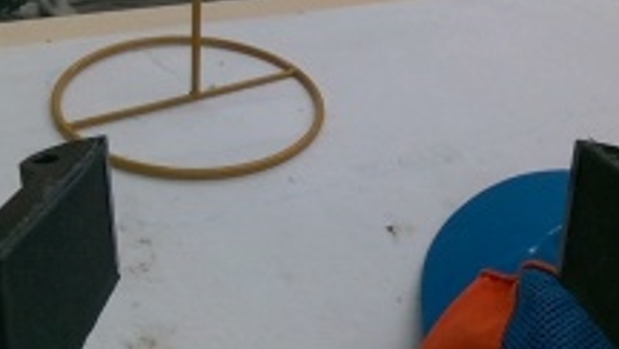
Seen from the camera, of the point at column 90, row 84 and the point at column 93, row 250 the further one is the point at column 90, row 84.
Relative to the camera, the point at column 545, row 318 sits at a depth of 19.4 cm.
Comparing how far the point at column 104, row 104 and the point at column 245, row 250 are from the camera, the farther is the point at column 104, row 104.
